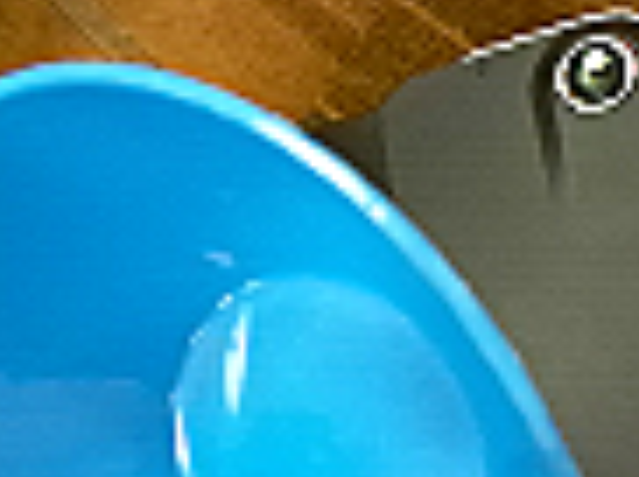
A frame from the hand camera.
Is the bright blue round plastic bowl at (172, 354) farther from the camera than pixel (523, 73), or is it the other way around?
pixel (523, 73)
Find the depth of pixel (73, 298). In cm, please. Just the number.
18.1
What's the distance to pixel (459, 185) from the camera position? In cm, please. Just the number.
51.2
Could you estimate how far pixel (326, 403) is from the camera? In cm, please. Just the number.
17.2
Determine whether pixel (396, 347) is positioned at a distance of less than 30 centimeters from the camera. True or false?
True
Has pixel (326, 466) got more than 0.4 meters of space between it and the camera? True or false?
False
